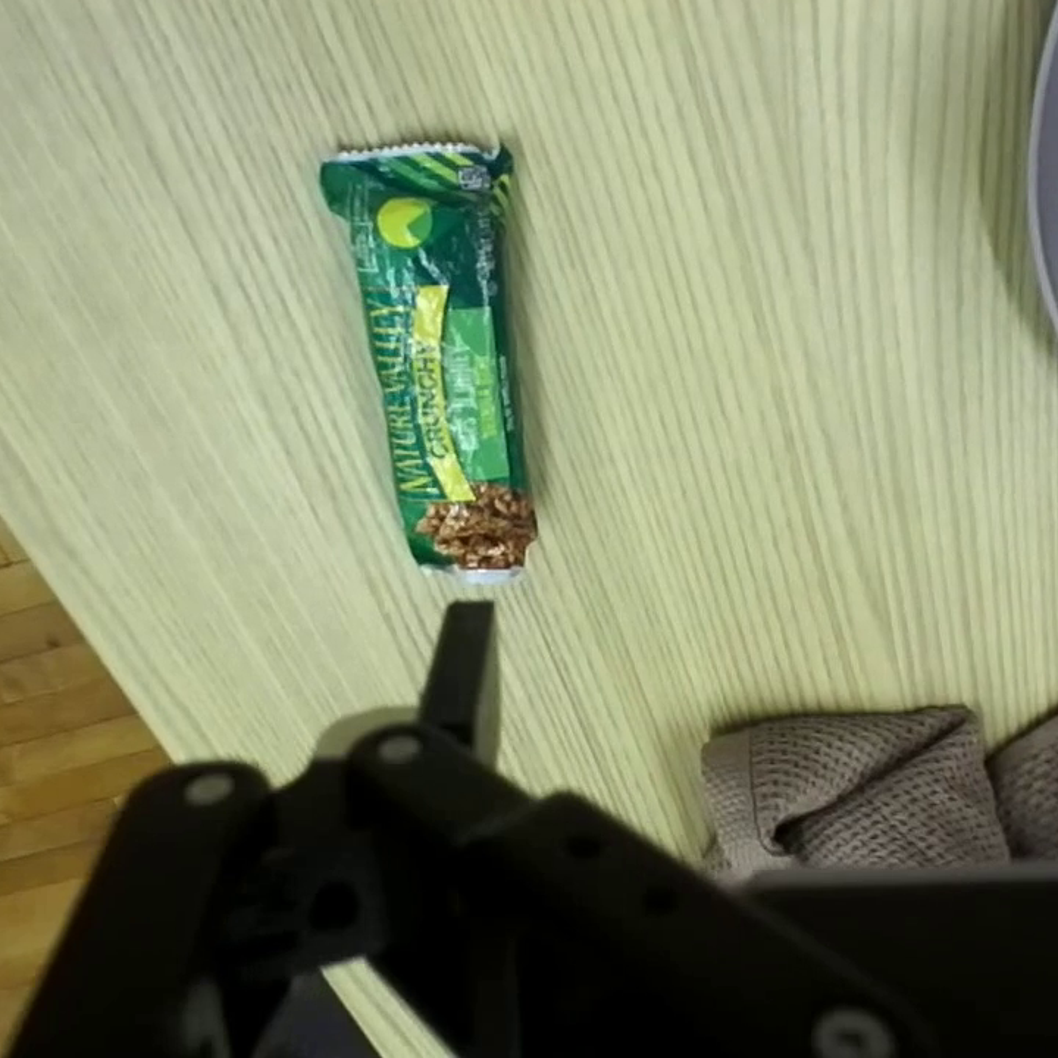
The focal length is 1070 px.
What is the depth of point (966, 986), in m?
0.082
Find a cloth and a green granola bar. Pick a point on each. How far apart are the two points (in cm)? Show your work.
Cloth: at (841, 791), depth: about 39.2 cm
Green granola bar: at (416, 196), depth: about 28.3 cm
Gap across the image: about 23.1 cm
Depth gap = 39.2 - 28.3 = 10.9 cm
Total distance = sqrt(gap across the image^2 + depth gap^2) = sqrt(23.1^2 + 10.9^2) = 25.5 cm
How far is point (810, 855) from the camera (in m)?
0.398
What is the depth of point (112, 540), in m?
0.350
